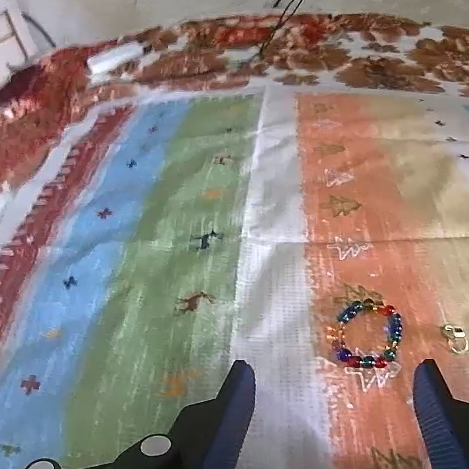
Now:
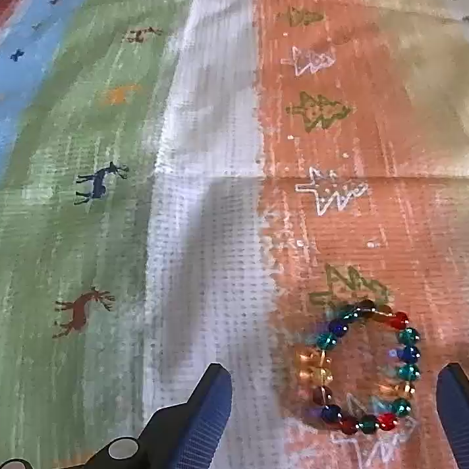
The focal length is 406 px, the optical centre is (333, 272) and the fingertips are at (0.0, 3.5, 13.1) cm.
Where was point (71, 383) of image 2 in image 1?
[183, 336]
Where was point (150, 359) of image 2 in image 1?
[236, 327]
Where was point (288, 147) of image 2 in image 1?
[322, 226]
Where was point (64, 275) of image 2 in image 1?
[182, 286]
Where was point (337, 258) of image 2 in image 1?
[351, 281]
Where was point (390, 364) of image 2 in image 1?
[383, 334]
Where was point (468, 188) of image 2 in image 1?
[438, 243]
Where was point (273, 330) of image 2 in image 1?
[311, 314]
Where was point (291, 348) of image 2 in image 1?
[322, 323]
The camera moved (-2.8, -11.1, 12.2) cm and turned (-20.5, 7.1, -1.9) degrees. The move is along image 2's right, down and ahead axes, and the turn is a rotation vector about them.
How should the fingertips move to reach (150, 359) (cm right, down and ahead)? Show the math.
In image 1: (236, 327)
Lens distortion: noticeable, but triangulation still works here
Corrected for the turn = (236, 327) rotated by (20.5, -7.1, 1.9) degrees = (179, 175)
Shift in y = 175 − 359 = -184 px
Pixels from centre = 175 − 272 = -97 px
Depth = (focal length × move down − pixels from centre × move ahead) ÷ shift = (406 × (-11.1) − (-97) × 12.2) ÷ (-184) = (-4506.6 − (-1183.4)) ÷ (-184) = -3323.2 ÷ (-184) = 18.1 cm
Right of the camera ≈ -8.9 cm
Down from the camera ≈ 4.3 cm
Offset = (right, down, depth) − fingertips = (-8.9, 4.3, 18.1) − (0.0, 3.5, 13.1) = (-8.9, 0.8, 5.0) cm
Between the fingers? no
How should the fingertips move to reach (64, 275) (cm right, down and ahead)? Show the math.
In image 1: (182, 286)
Lens distortion: noticeable, but triangulation still works here
Corrected for the turn = (182, 286) rotated by (20.5, -7.1, 1.9) degrees = (112, 125)
Shift in y = 125 − 275 = -150 px
Pixels from centre = 125 − 272 = -147 px
Depth = (focal length × move down − pixels from centre × move ahead) ÷ shift = (406 × (-11.1) − (-147) × 12.2) ÷ (-150) = (-4506.6 − (-1793.4)) ÷ (-150) = -2713.2 ÷ (-150) = 18.1 cm
Right of the camera ≈ -14.3 cm
Down from the camera ≈ 0.1 cm
Offset = (right, down, depth) − fingertips = (-14.3, 0.1, 18.1) − (0.0, 3.5, 13.1) = (-14.3, -3.4, 5.0) cm
Between the fingers? no
